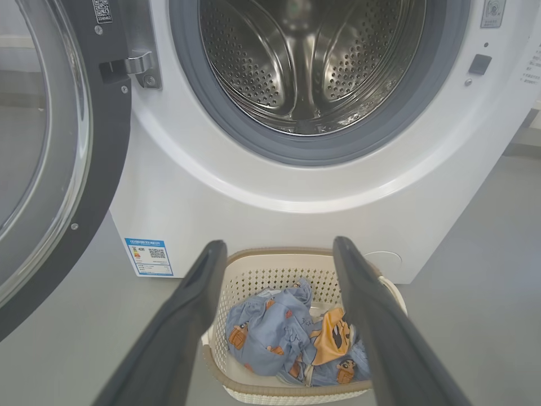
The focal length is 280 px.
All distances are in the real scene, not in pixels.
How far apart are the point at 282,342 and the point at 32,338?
42.4 cm

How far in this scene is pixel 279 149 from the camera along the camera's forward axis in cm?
39.0

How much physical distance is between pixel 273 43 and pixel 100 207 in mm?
478

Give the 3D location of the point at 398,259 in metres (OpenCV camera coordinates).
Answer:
(0.252, 0.112, 0.541)

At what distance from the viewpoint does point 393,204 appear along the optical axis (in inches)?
17.33

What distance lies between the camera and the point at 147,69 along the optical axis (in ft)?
1.010

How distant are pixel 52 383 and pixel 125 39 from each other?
504mm

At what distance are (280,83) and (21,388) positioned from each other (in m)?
0.714

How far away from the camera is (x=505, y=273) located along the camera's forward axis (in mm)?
643

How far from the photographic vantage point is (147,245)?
19.44 inches

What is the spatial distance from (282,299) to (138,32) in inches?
15.51

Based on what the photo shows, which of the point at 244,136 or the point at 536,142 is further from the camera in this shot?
the point at 536,142

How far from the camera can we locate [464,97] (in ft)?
1.101

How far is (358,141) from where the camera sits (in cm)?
37.9

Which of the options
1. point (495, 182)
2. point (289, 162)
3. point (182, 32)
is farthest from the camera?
point (495, 182)

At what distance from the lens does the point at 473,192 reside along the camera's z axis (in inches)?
16.62

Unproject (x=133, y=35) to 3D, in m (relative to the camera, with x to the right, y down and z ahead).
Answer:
(-0.140, -0.172, 0.285)

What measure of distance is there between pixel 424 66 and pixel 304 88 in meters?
0.354

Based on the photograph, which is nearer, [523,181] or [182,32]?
[182,32]

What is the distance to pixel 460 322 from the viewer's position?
0.547 meters

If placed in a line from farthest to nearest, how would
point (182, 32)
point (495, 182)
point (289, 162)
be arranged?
1. point (495, 182)
2. point (289, 162)
3. point (182, 32)

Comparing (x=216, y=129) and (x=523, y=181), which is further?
(x=523, y=181)

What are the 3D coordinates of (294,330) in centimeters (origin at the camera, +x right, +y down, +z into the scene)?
(3.8, 20.2, 44.6)
